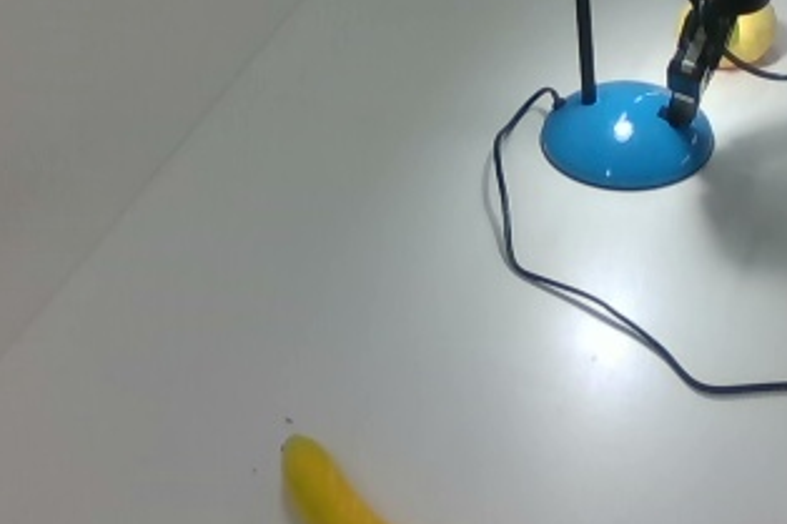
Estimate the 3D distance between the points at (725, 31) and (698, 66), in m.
0.038
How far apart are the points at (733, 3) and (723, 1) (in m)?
0.008
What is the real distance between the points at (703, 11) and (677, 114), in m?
0.119
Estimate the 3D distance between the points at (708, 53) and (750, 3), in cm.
5.5
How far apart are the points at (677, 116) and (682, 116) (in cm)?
0.5
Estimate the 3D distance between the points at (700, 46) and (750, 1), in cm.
4.9
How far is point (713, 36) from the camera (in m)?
1.101
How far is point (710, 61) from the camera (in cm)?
114.7
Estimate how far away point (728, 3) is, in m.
1.084
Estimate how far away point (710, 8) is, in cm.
109.0
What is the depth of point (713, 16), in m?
1.093
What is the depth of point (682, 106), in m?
1.183
